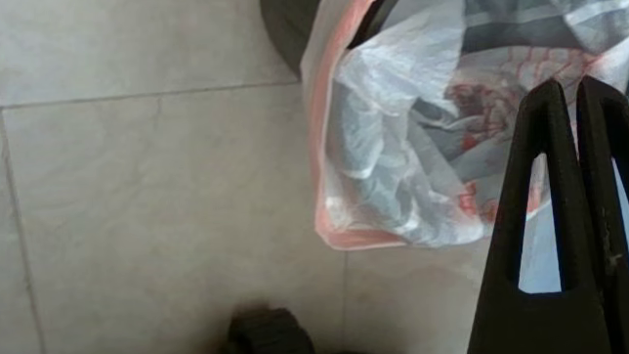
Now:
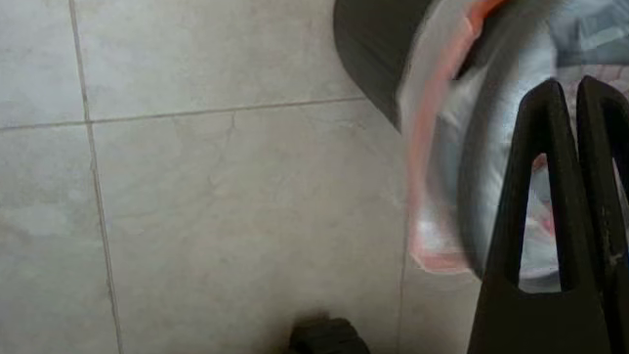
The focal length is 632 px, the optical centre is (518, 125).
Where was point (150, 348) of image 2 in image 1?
[77, 345]
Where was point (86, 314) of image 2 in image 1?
[3, 311]
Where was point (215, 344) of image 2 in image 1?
[147, 339]
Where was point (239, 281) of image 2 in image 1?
[172, 272]
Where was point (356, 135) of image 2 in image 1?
[292, 120]
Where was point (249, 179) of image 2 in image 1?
[179, 166]
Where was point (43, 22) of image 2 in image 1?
out of view
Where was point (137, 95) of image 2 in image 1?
[52, 79]
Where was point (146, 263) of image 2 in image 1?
[69, 256]
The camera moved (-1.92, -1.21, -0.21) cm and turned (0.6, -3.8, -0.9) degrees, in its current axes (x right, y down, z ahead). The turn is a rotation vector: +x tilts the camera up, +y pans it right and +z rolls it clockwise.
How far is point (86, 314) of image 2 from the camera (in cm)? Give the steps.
Match in image 1: (3, 311)
Lens distortion: too large to triangulate
Depth by eye ≈ 60.6 cm
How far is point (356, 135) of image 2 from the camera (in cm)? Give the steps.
Match in image 1: (292, 120)
Lens distortion: small
Corrected for the turn = (292, 120) rotated by (-0.6, 3.8, 0.9) degrees = (338, 124)
Shift in x = 338 - 356 = -18 px
Pixels from centre = 338 - 518 = -180 px
Depth = (focal length · move right - pixels from centre · move ahead) / shift = (632 · (-1.92) - (-180) · (-0.21)) / (-18) = (-1213.44 - 37.8) / (-18) = -1251.24 / (-18) = 69.5 cm
